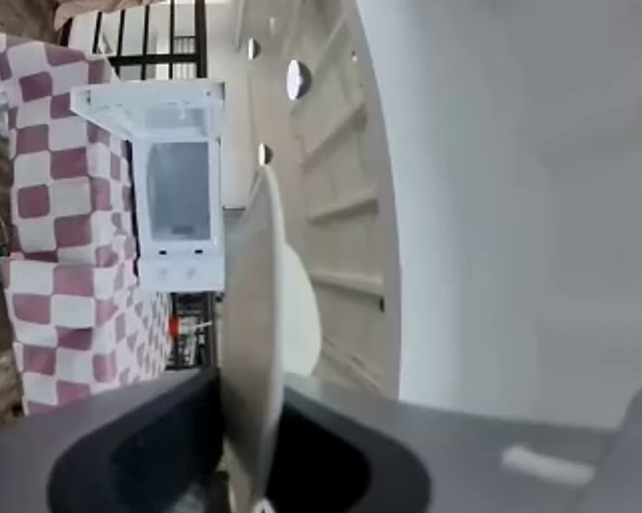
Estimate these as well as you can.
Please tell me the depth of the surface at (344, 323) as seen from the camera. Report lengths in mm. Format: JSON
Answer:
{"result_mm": 5571}
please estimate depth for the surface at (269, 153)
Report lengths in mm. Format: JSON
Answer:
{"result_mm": 5747}
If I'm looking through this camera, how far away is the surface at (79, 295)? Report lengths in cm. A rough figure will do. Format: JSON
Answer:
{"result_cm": 47}
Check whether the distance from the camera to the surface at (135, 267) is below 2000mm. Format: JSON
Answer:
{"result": true}
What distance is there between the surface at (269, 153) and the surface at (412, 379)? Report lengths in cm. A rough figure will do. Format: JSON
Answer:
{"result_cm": 490}
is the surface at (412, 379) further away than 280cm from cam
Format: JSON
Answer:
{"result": false}
